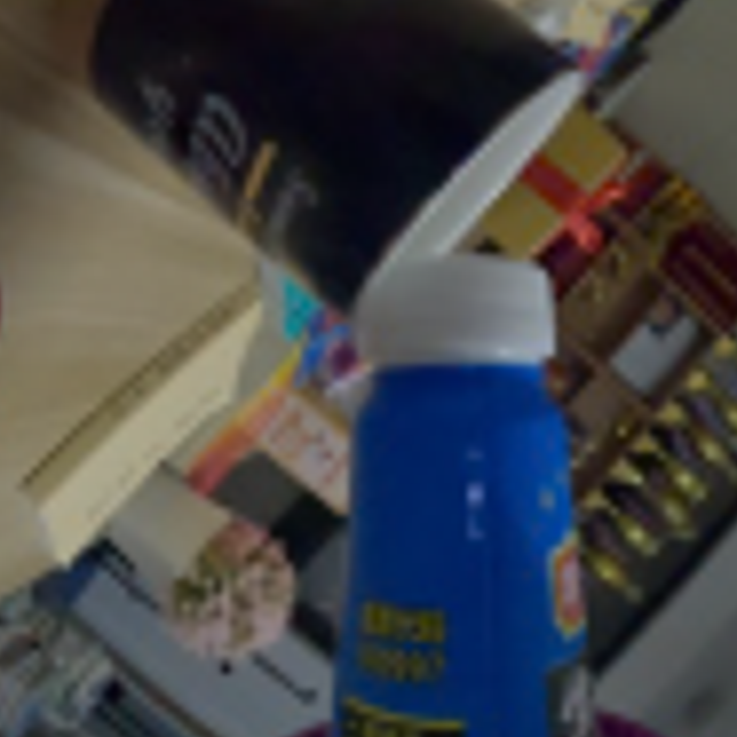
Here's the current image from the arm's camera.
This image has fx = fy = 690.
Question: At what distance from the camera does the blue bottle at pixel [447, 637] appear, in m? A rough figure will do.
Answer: About 0.1 m.

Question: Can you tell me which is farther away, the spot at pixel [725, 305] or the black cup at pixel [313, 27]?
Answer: The spot at pixel [725, 305] is further away.

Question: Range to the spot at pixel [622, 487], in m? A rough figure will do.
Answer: 3.2 m or so.

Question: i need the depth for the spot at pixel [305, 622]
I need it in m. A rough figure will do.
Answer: Looks like 3.6 m.

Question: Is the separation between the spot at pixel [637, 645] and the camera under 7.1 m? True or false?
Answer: True.

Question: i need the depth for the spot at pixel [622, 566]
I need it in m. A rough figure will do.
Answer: About 3.3 m.

